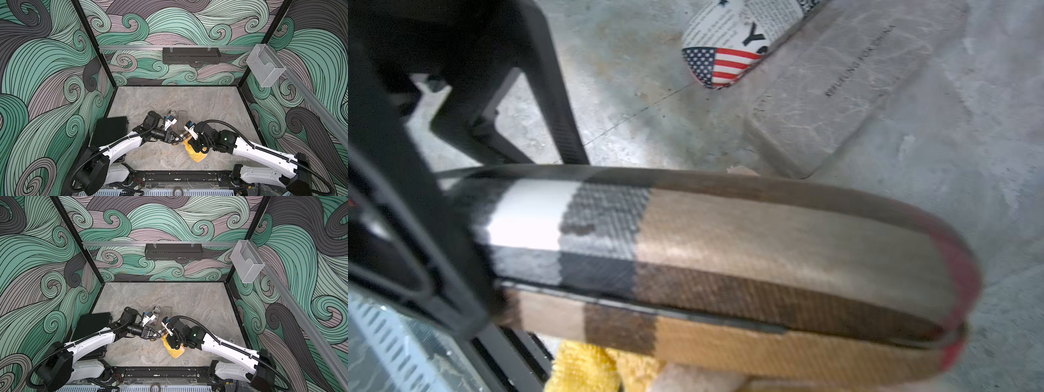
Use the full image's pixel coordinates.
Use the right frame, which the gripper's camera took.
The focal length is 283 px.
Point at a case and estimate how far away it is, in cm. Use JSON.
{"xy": [724, 264], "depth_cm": 5.4}
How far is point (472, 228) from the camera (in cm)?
6.6
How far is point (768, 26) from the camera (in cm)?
22.8
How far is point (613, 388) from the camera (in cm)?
8.4
